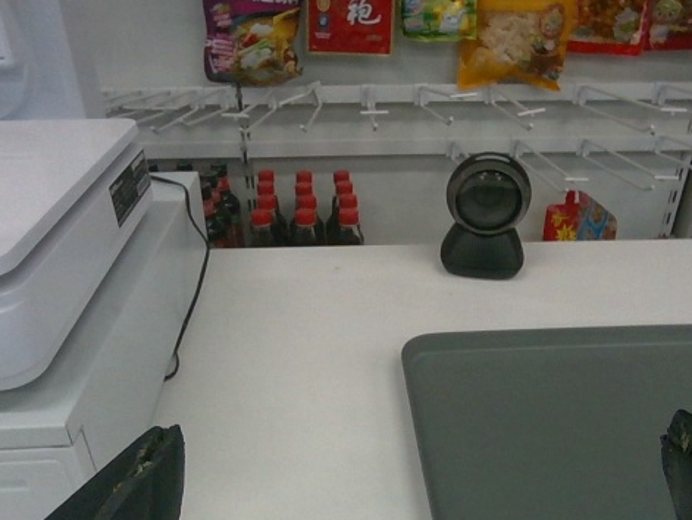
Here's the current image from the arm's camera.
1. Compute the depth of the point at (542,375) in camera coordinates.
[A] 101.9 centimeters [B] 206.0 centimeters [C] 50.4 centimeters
[C]
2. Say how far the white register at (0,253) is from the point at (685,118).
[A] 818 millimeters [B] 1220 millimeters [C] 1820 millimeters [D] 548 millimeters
[B]
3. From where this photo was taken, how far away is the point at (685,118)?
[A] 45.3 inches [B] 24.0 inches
[A]
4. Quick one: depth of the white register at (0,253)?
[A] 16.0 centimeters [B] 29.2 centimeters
[B]
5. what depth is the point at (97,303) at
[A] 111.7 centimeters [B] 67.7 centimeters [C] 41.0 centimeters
[C]
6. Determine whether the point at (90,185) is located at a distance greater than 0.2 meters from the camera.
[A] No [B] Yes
[B]
